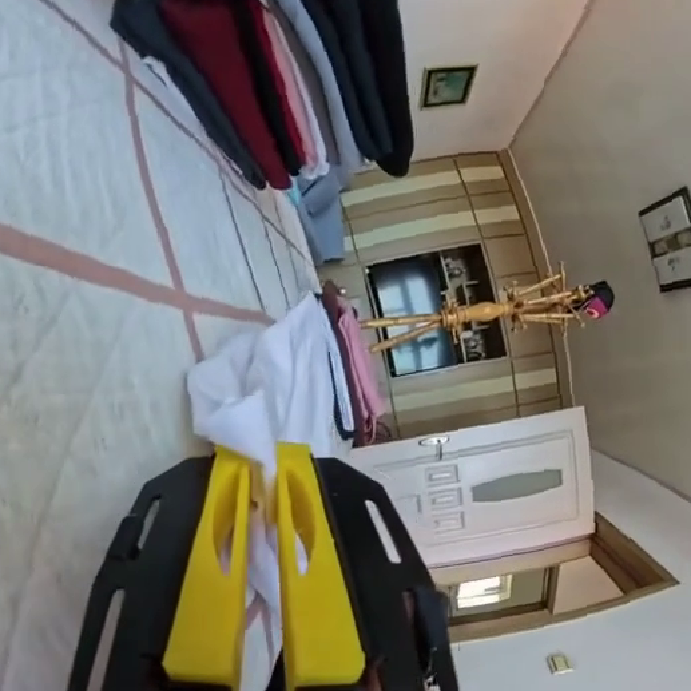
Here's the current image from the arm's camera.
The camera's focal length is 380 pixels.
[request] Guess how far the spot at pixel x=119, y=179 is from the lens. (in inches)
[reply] 6.8 inches
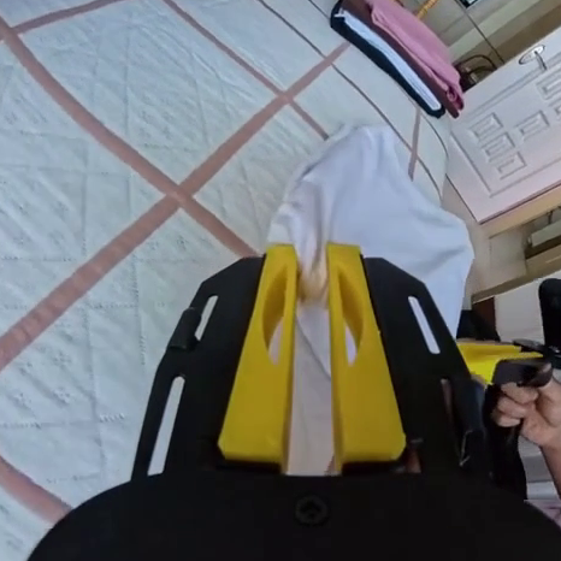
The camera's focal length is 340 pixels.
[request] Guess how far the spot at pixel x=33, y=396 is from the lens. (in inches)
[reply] 5.0 inches
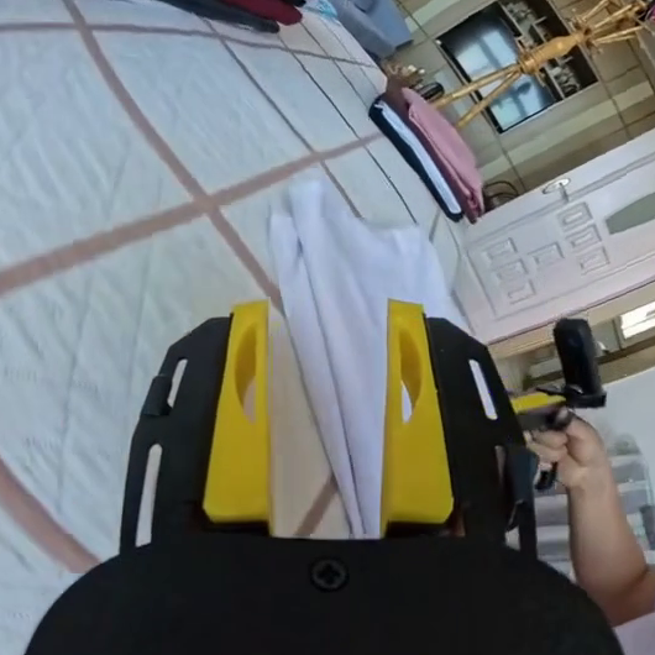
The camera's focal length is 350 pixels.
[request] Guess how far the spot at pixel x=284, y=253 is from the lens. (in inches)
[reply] 9.9 inches
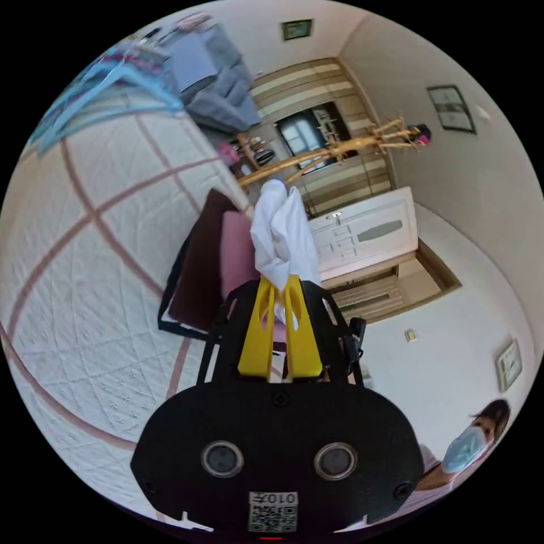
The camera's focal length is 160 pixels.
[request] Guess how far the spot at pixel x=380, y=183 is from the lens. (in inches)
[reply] 96.1 inches
